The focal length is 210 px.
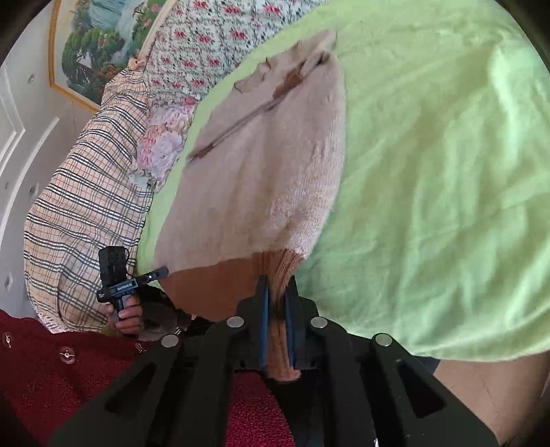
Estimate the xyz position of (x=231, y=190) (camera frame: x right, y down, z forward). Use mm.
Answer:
(-50, -47, 256)

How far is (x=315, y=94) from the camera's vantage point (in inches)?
7.43

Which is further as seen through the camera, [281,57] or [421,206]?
[281,57]

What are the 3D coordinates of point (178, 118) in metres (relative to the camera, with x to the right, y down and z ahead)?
(-0.400, -0.466, 0.748)

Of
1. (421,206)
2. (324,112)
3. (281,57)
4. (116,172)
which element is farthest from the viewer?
(116,172)

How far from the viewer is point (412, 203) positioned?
8.2 centimetres

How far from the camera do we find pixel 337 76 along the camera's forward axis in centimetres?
17.2

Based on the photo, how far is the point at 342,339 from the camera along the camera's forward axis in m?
0.06

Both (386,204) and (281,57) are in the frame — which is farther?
(281,57)

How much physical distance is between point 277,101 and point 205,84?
0.57 m

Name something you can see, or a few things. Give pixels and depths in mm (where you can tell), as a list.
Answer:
- red fuzzy garment (51,371)
- framed painting (92,44)
- plaid blanket (82,192)
- green sheet (429,172): 79 mm

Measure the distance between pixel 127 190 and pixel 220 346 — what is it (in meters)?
0.89

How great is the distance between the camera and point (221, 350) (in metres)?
0.06

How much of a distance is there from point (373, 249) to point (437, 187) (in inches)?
1.73

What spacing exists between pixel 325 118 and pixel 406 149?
0.08m

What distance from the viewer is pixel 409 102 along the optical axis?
3.92 inches

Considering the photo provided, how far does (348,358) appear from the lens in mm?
55

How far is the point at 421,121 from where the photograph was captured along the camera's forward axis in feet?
0.29
